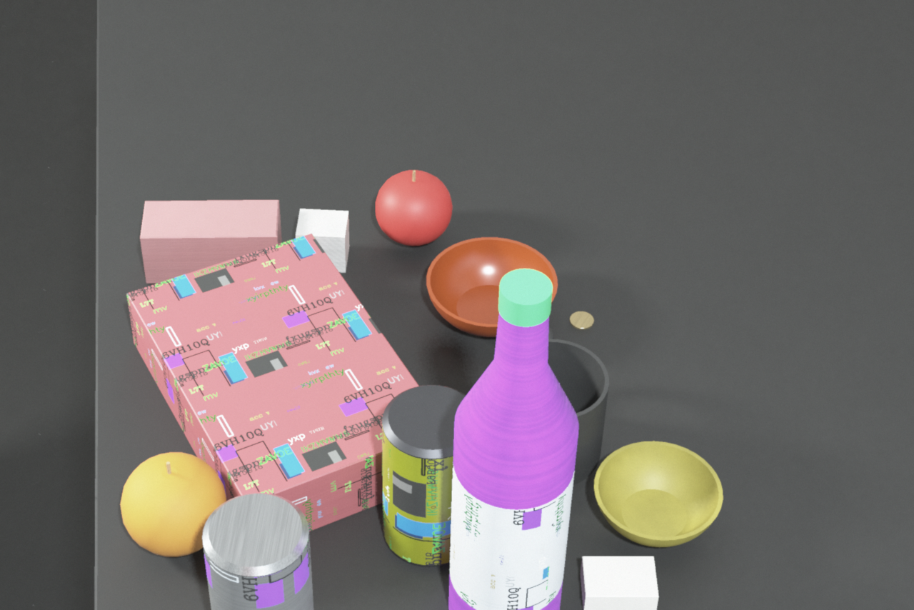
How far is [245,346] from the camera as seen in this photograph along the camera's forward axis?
1.279 metres

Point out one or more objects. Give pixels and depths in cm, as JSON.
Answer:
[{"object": "bowl", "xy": [478, 280], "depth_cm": 140.8}]

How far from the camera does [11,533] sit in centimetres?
220.4

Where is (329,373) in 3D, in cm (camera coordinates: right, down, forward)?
(-9.3, 5.0, 126.1)

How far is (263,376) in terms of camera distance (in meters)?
1.258

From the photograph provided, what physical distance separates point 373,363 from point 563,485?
25.7 centimetres

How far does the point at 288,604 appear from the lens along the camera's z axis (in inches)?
42.57

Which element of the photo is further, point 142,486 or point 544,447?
point 142,486

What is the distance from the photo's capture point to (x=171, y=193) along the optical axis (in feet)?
4.882

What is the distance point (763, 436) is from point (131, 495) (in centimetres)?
47.2

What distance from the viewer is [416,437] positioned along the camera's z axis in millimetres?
1129

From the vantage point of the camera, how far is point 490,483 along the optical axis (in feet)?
3.412

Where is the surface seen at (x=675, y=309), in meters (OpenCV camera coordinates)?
(0.177, 0.004, 1.398)

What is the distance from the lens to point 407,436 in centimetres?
112.9

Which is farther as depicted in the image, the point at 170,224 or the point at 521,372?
the point at 170,224

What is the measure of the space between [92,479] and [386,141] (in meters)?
0.917

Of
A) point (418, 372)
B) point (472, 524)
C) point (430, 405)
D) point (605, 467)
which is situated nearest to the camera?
point (472, 524)

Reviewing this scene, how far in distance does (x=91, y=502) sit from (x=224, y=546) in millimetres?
1234
